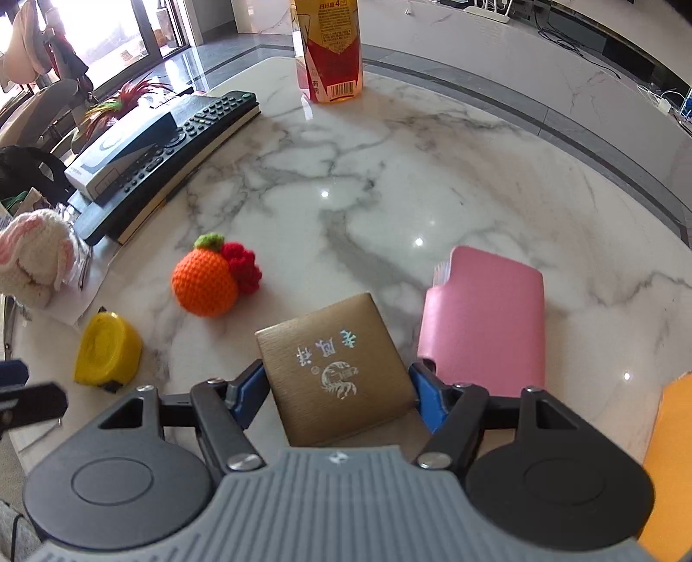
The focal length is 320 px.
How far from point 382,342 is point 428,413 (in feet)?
0.110

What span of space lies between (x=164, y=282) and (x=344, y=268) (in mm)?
129

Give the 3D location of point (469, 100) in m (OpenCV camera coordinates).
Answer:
(0.486, -0.719, 1.002)

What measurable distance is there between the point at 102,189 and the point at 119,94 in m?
0.326

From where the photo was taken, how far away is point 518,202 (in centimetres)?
22.9

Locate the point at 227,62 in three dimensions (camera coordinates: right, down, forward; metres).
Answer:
(-0.614, -1.234, 1.354)

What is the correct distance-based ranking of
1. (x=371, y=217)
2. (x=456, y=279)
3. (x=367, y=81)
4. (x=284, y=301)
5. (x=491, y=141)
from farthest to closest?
1. (x=367, y=81)
2. (x=491, y=141)
3. (x=371, y=217)
4. (x=284, y=301)
5. (x=456, y=279)

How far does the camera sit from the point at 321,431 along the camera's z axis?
0.108 m

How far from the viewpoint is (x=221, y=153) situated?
0.275 m

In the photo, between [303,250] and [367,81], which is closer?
[303,250]

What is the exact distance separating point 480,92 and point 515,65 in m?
0.235

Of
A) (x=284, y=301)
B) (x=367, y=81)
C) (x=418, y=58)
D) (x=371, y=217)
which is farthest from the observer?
(x=418, y=58)

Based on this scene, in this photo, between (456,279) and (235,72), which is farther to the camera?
(235,72)

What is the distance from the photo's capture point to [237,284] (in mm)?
182

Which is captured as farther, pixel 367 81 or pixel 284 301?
pixel 367 81

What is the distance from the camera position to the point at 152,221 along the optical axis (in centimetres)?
23.9

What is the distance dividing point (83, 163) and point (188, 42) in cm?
228.9

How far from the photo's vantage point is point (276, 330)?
12.5 cm

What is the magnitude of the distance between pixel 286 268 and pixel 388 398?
121mm

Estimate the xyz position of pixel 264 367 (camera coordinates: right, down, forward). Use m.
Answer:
(-0.029, 0.029, 0.119)

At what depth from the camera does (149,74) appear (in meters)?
1.484

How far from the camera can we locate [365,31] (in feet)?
4.043

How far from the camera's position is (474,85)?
1.067m
